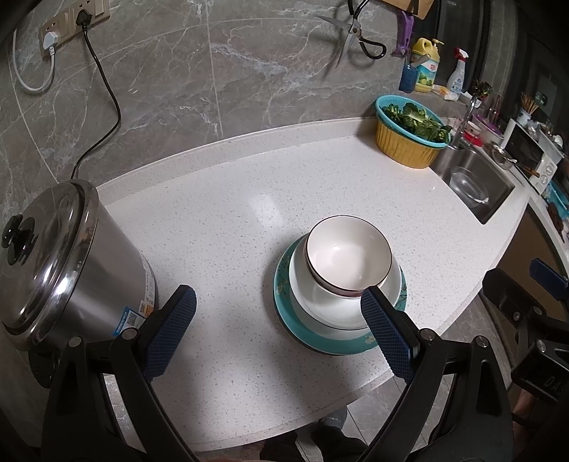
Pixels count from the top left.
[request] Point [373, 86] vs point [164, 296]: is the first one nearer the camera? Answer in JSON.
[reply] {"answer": false}
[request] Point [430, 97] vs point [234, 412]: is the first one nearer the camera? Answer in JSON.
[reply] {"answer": false}
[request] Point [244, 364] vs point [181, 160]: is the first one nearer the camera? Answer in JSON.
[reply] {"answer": true}
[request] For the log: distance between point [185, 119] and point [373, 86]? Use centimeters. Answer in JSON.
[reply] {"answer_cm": 57.8}
